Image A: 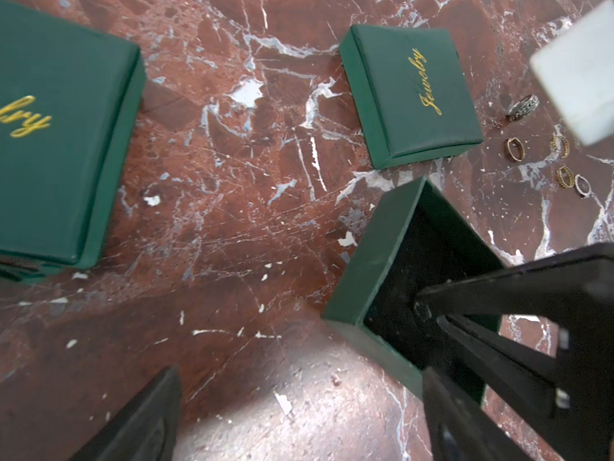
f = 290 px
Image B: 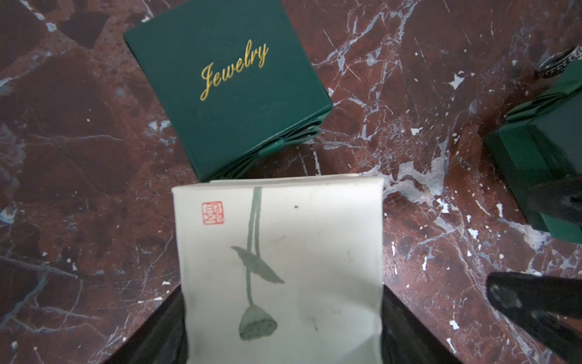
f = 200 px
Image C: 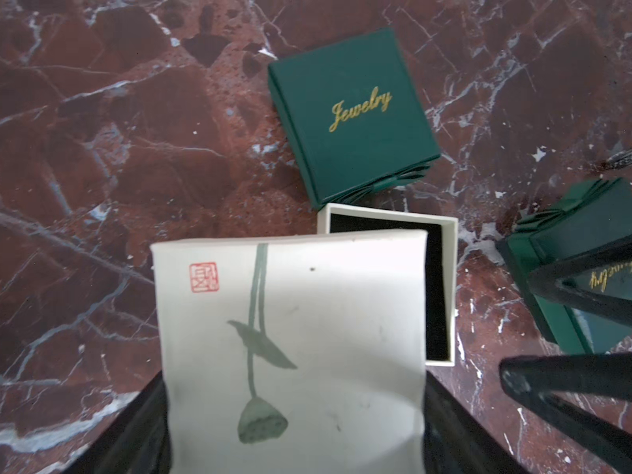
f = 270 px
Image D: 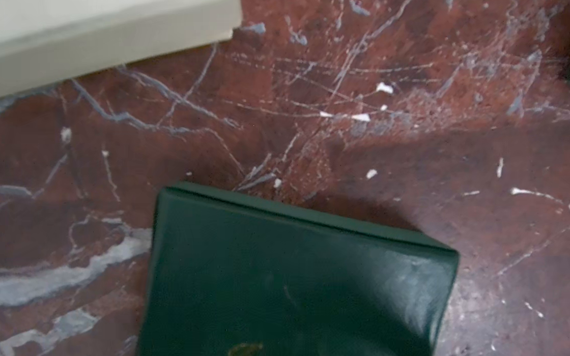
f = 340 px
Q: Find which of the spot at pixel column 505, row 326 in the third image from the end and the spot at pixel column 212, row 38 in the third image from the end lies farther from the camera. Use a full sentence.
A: When the spot at pixel column 505, row 326 in the third image from the end and the spot at pixel column 212, row 38 in the third image from the end are compared by camera distance, the farther is the spot at pixel column 505, row 326 in the third image from the end.
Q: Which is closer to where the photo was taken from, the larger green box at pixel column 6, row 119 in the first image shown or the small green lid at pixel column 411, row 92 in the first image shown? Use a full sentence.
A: The larger green box at pixel column 6, row 119 in the first image shown and the small green lid at pixel column 411, row 92 in the first image shown differ in depth, and the closer of them is the larger green box.
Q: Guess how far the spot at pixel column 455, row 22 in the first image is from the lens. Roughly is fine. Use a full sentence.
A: The z-distance from the camera to the spot at pixel column 455, row 22 in the first image is 25 centimeters.
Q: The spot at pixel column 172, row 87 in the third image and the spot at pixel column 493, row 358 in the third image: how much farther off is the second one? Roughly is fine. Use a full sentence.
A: The additional distance from the camera to the spot at pixel column 493, row 358 in the third image, beyond the spot at pixel column 172, row 87 in the third image, is 3 centimeters.
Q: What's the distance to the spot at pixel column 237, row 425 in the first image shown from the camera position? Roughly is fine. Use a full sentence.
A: The distance between the camera and the spot at pixel column 237, row 425 in the first image shown comes out to 14 centimeters.
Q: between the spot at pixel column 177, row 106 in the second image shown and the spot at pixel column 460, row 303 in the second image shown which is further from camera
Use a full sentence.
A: Comparing how far the spot at pixel column 177, row 106 in the second image shown and the spot at pixel column 460, row 303 in the second image shown are from the camera, the farther is the spot at pixel column 460, row 303 in the second image shown.
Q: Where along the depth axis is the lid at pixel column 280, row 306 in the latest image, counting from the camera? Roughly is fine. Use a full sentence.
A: The lid at pixel column 280, row 306 in the latest image lies at roughly 9 centimeters from the camera.
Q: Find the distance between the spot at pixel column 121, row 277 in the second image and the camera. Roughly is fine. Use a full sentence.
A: From where the picture was taken, the spot at pixel column 121, row 277 in the second image is about 14 centimeters away.
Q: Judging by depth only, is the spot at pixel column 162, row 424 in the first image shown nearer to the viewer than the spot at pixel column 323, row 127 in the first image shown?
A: Yes.
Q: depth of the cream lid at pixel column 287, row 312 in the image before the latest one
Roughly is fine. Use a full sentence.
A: The range from the camera to the cream lid at pixel column 287, row 312 in the image before the latest one is 8 centimeters.
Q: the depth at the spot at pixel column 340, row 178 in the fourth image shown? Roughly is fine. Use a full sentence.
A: Measured from the camera, the spot at pixel column 340, row 178 in the fourth image shown is 11 centimeters away.
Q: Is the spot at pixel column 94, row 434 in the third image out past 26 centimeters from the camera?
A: No.
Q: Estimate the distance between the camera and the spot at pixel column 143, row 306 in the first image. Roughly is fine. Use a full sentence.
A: From where the picture was taken, the spot at pixel column 143, row 306 in the first image is about 13 centimeters away.
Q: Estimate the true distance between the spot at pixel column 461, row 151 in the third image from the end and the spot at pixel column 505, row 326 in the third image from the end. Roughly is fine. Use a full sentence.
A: The distance of the spot at pixel column 461, row 151 in the third image from the end from the spot at pixel column 505, row 326 in the third image from the end is about 13 centimeters.
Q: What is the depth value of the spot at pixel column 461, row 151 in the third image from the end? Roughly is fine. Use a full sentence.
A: From the lens, the spot at pixel column 461, row 151 in the third image from the end is about 16 centimeters away.
